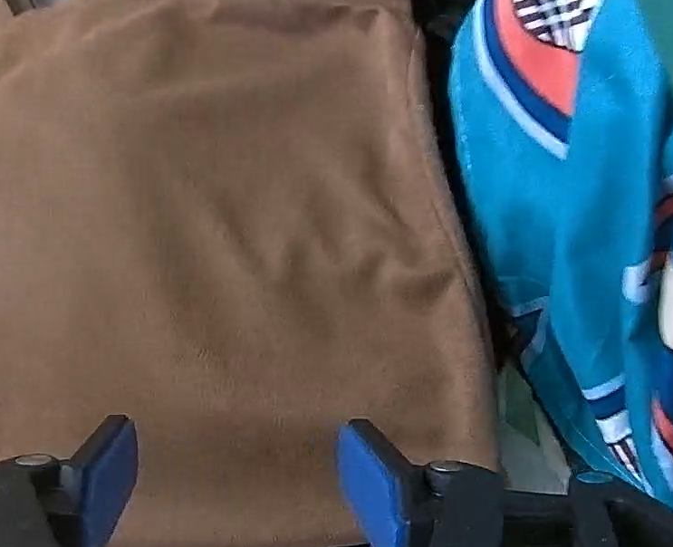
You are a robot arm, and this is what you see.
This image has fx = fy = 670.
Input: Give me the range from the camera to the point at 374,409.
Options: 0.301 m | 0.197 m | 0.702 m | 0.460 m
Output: 0.301 m
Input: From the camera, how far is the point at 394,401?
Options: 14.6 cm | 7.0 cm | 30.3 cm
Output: 30.3 cm
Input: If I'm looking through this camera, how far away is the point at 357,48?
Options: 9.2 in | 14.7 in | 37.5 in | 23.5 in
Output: 14.7 in
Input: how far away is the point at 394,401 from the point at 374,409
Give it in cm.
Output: 1.0 cm
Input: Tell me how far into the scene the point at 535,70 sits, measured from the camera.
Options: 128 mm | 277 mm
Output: 277 mm
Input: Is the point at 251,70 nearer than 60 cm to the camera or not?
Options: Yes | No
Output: Yes
